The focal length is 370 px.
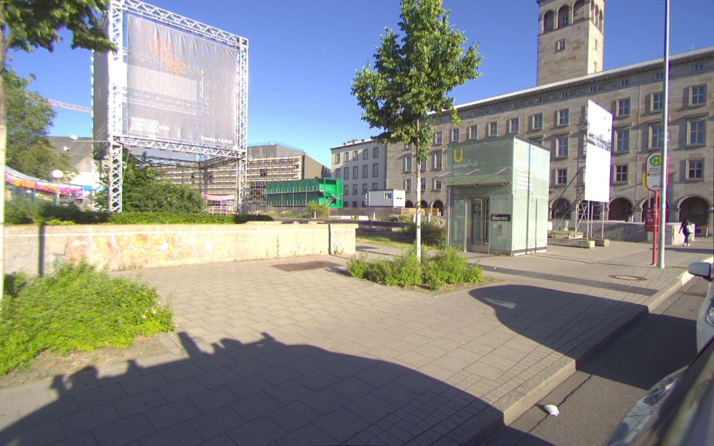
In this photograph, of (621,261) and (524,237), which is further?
(524,237)

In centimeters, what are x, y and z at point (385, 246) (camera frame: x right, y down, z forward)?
(129, 107, 1441)

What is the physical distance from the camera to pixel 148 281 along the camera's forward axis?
21.6 feet

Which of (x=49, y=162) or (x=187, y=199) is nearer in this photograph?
(x=187, y=199)

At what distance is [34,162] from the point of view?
2281 inches

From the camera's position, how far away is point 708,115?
41.7 m

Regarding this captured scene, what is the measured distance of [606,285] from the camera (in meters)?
7.64

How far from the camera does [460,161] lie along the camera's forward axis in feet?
48.9

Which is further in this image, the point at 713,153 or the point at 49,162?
the point at 49,162

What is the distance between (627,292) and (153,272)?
366 inches

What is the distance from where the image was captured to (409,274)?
727 centimetres

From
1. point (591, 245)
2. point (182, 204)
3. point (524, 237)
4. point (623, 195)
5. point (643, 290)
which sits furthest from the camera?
point (623, 195)

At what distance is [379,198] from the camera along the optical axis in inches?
2559

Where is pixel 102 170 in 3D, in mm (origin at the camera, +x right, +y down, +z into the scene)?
(-10269, -1927, 15176)

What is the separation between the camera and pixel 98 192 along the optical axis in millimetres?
15540

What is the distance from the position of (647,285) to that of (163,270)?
1027 cm

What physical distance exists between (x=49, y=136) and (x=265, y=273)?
76313 mm

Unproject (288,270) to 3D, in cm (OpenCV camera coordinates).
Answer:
(-146, 112, 842)

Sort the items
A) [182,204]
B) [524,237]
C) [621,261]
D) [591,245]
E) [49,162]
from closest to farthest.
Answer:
1. [621,261]
2. [524,237]
3. [182,204]
4. [591,245]
5. [49,162]

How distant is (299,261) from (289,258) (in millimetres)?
473

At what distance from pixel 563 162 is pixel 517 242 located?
4714 centimetres

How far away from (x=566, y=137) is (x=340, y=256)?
176ft

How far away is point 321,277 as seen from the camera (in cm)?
761
